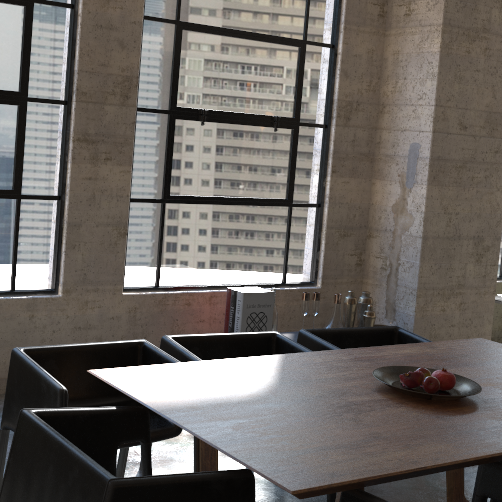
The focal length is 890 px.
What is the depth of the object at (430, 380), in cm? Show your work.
Opposite edges: (399, 380), (455, 381)
True size ~ 23.2 cm
Size in the image = sqrt((455 - 399)**2 + (381 - 380)**2) = 56 px
Distance from the camera = focal length * true size / size in the image = 890 * 23.2 / 56 = 368.7 cm
